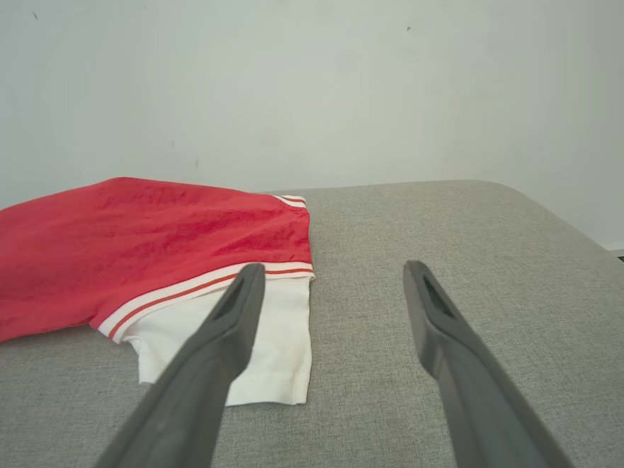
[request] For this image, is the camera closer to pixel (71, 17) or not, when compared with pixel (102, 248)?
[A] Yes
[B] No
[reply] [B]
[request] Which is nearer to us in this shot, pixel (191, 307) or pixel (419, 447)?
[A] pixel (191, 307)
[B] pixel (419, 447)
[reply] [B]
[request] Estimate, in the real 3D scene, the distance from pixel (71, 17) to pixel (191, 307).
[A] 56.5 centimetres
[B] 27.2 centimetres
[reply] [A]
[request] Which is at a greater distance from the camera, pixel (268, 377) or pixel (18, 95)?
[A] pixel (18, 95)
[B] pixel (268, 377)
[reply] [A]
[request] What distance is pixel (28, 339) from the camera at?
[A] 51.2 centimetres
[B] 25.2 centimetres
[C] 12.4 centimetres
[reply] [B]
